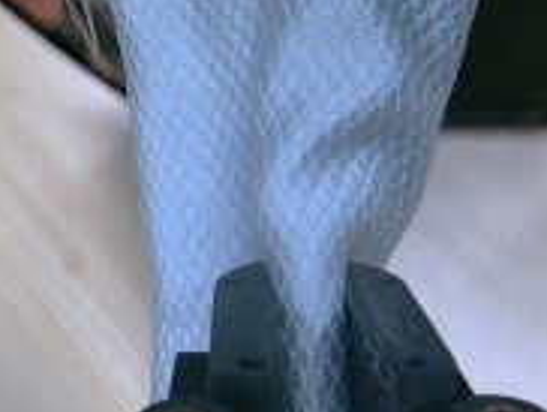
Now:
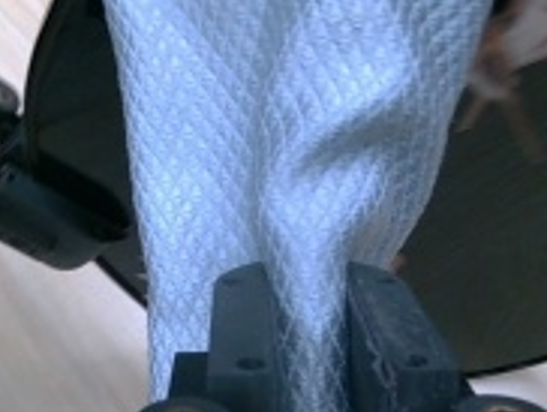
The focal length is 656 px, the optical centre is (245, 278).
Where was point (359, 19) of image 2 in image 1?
moved
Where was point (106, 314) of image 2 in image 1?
[4, 79]
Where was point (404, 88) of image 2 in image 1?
moved
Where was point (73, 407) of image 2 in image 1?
out of view
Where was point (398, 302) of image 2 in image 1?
on the gripper
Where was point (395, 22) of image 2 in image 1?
moved
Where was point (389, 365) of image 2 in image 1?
on the gripper
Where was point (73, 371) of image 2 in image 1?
out of view
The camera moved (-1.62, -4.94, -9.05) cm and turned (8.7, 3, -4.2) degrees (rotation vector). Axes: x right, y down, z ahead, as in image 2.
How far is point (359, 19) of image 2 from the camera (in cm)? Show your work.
In image 1: it moved, so can't triangulate
Estimated depth ≈ 8.7 cm
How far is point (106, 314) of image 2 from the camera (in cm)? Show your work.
In image 1: (4, 79)
Lens distortion: small
Without the rotation = (4, 79) rotated by (-8.7, -3, 4.2) degrees = (-15, 163)
Disparity in y = 163 - 314 = -151 px
Pixels from centre = 163 - 278 = -115 px
Depth = (focal length × move down - pixels from centre × move ahead) / disparity = (656 × (-4.94) - (-115) × (-9.05)) / (-151) = (-3240.64 - 1040.75) / (-151) = -4281.39 / (-151) = 28.4 cm
